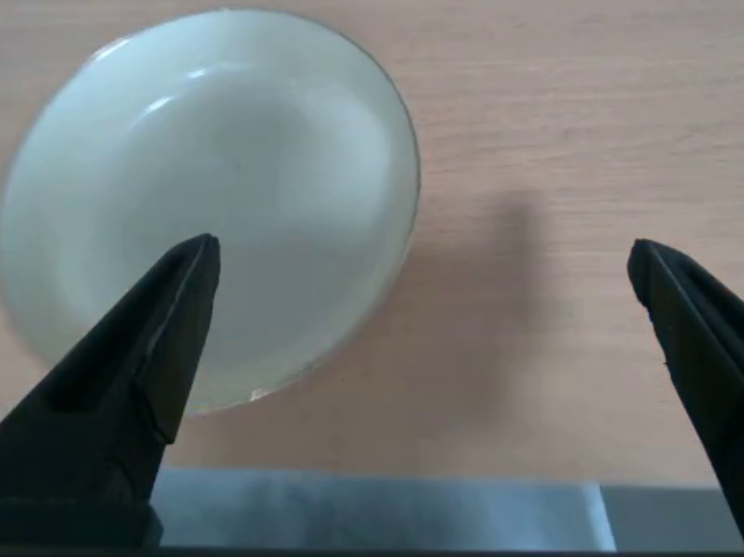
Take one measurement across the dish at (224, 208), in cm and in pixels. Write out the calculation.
Actual size ≈ 12.8 cm
Edge pixels: (26, 137), (398, 271)
Apparent size = √((398 − 26)² + (271 − 137)²) = 395 px
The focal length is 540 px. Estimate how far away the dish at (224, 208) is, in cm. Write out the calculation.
Distance from the camera = focal length × actual size / apparent size = 540 × 12.8 / 395 = 17.5 cm
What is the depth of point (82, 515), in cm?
5.7
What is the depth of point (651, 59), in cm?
19.6
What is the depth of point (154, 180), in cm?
19.1
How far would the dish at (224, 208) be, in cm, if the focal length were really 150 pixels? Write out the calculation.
Distance from the camera = focal length × actual size / apparent size = 150 × 12.8 / 395 = 4.9 cm
